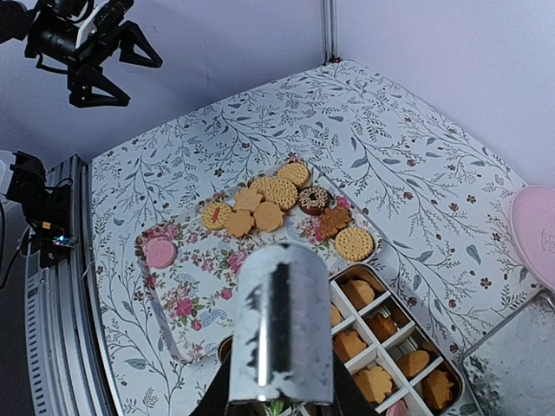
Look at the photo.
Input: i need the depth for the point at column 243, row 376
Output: about 6.6 cm
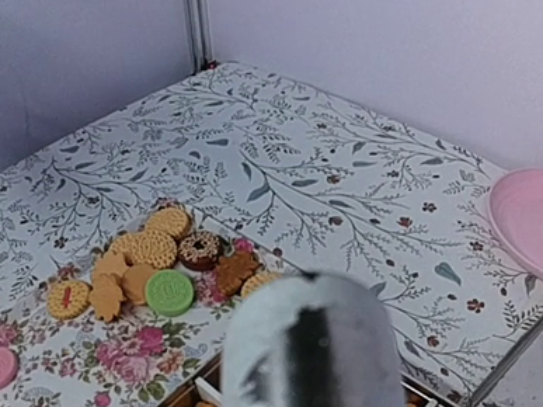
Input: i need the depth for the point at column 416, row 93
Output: about 63.1 cm
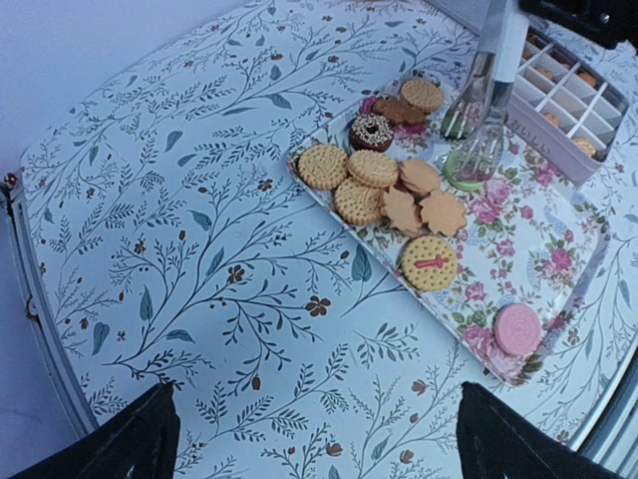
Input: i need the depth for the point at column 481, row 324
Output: about 25.2 cm
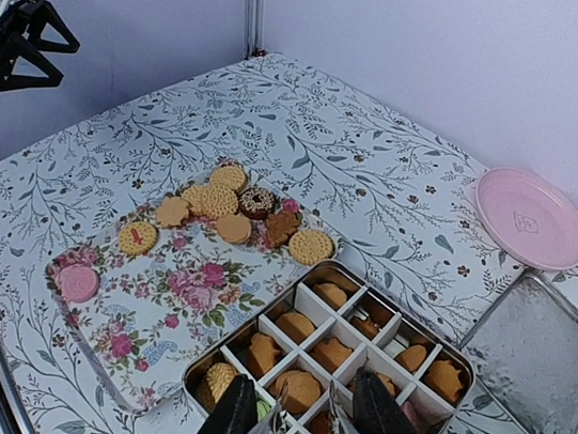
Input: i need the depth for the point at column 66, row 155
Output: about 50.6 cm
